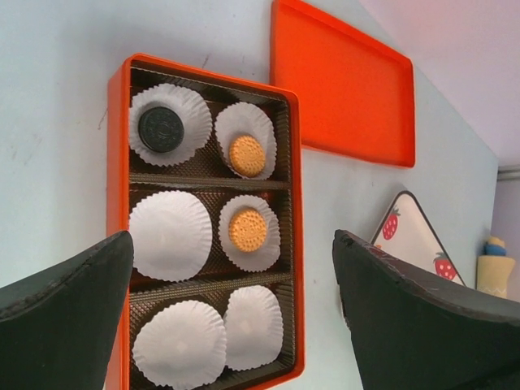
> Is the gripper located right or left of the orange box near <134, 178> in the camera view?
right
> Sideways direction to move the gripper away from the dark disc?
right
> Moving 0.08 m along the pointing direction, do the gripper's fingertips overshoot the orange box near <134, 178>?
no
